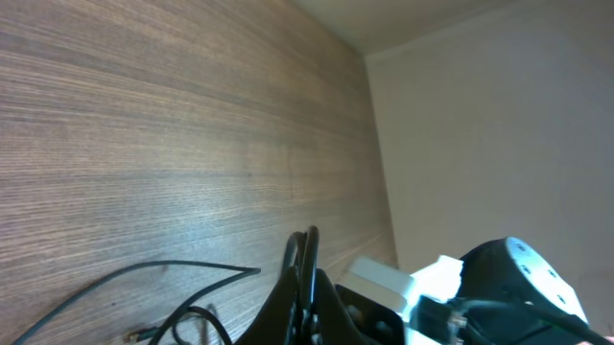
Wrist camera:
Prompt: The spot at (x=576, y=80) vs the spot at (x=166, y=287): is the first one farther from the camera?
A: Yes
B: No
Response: A

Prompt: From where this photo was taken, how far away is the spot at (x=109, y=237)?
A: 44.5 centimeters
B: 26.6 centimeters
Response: B

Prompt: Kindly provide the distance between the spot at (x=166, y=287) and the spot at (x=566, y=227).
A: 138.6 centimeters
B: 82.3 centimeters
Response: B

